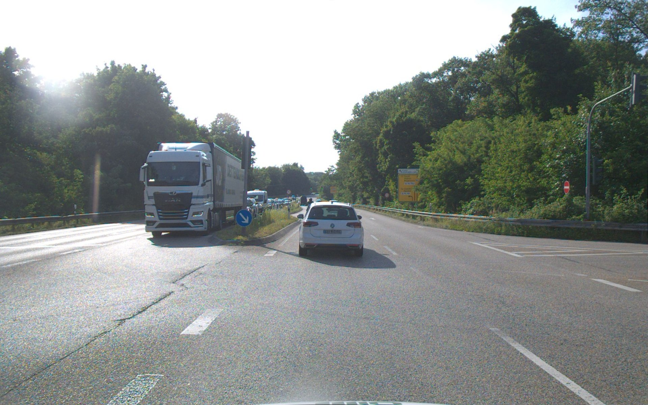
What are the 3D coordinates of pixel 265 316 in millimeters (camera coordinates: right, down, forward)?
(-839, 1462, 7132)

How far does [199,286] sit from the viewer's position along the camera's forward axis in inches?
372

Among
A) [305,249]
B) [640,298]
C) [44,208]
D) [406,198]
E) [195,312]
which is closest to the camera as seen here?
[195,312]

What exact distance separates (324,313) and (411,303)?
156 centimetres

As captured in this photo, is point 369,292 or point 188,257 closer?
point 369,292

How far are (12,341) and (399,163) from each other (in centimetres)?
6631

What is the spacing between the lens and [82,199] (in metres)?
43.0

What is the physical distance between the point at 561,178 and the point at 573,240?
351 inches

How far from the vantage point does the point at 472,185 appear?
4186 centimetres

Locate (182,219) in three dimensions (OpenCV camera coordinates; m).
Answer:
(-6.04, 0.79, 22.42)

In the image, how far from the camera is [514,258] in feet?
50.0

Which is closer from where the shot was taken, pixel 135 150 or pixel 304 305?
pixel 304 305

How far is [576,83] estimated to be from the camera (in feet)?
161

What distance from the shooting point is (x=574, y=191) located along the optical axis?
29210 millimetres

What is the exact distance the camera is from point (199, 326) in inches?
253

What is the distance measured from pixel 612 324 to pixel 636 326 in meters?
0.29

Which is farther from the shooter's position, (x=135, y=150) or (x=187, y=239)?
(x=135, y=150)

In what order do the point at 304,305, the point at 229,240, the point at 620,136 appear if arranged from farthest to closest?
the point at 620,136, the point at 229,240, the point at 304,305

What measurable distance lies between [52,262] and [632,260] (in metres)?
15.6

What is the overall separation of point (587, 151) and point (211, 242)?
20384mm

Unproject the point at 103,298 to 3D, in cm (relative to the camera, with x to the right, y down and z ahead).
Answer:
(-345, 144, 831)

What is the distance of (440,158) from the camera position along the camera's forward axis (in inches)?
1778

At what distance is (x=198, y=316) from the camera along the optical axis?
7.02 meters
